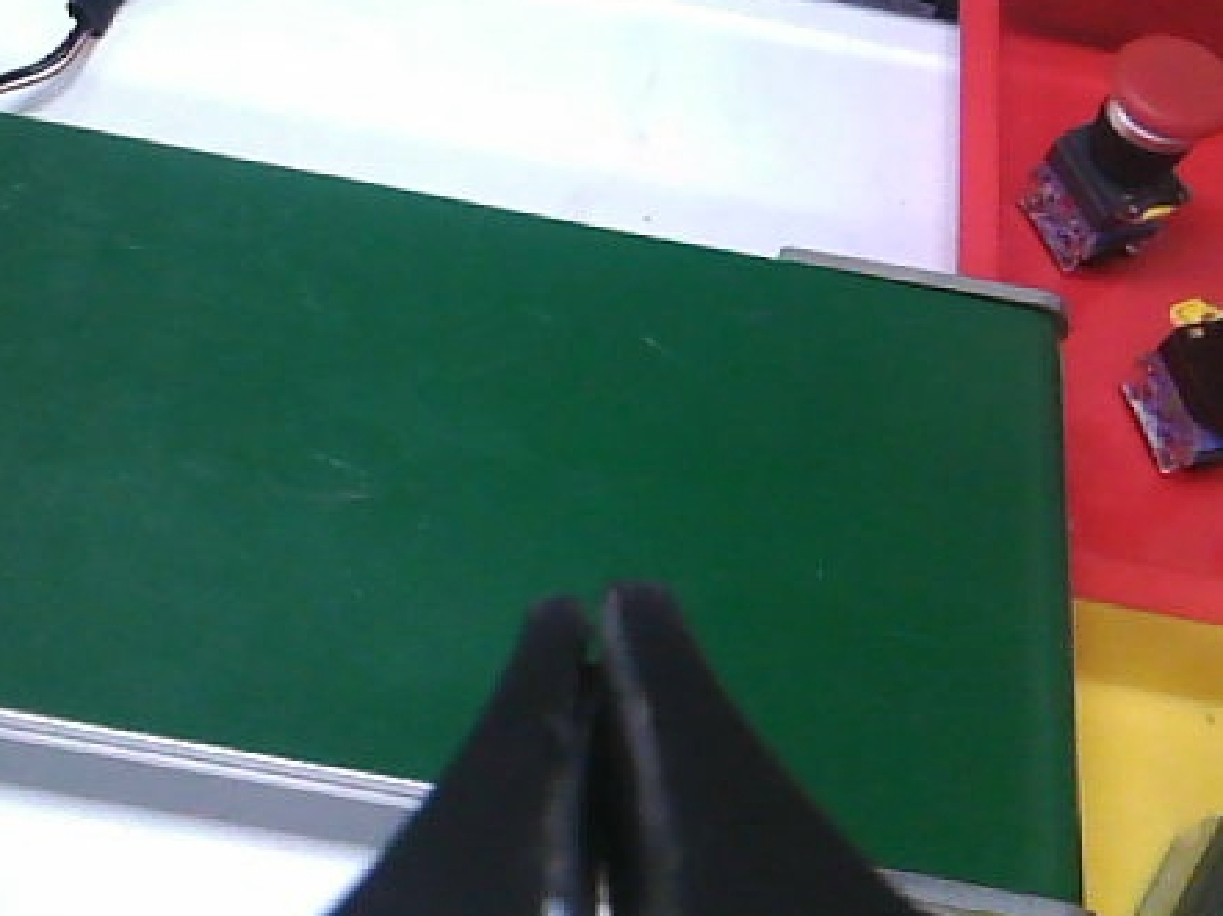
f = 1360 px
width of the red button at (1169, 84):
4 cm.
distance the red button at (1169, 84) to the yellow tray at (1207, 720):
18 cm.
